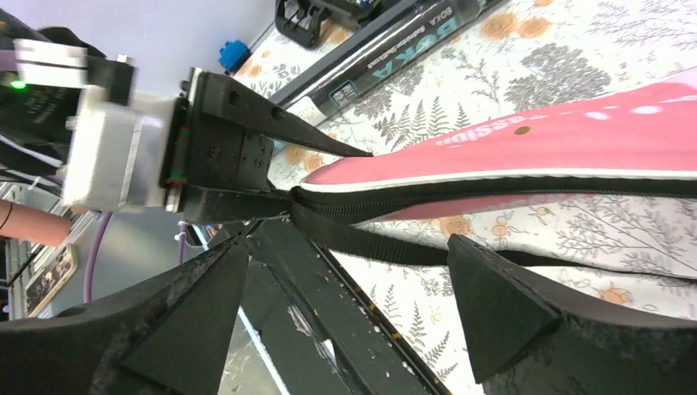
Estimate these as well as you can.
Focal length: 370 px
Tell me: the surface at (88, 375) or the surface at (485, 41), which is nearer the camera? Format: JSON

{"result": "surface at (88, 375)"}

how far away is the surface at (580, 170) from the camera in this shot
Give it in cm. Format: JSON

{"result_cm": 15.5}

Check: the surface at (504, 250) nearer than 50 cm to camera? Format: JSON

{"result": true}

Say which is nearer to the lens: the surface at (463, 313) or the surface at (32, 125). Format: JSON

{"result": "surface at (463, 313)"}

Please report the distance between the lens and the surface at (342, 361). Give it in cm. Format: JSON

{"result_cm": 38.0}

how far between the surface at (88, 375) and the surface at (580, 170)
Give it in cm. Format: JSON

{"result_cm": 17.5}

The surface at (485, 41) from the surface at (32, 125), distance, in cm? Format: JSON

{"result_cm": 44.1}

